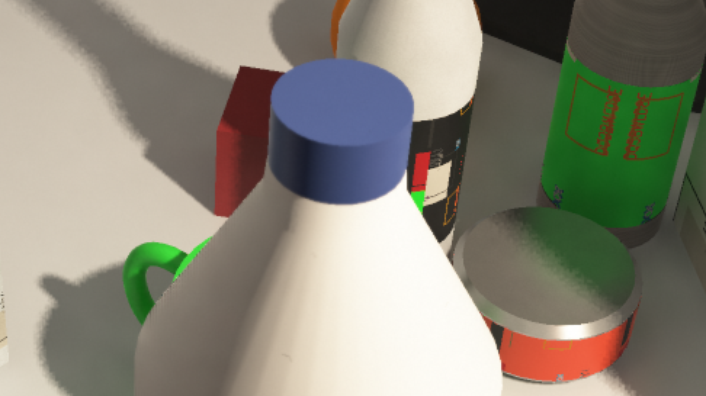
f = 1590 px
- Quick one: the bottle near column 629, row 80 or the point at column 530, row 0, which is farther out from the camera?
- The point at column 530, row 0 is more distant.
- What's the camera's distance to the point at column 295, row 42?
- Its depth is about 882 mm.
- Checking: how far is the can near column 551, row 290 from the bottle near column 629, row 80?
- Around 100 mm.
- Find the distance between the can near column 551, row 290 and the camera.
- Its depth is about 694 mm.
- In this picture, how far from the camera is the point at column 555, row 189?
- Around 764 mm.
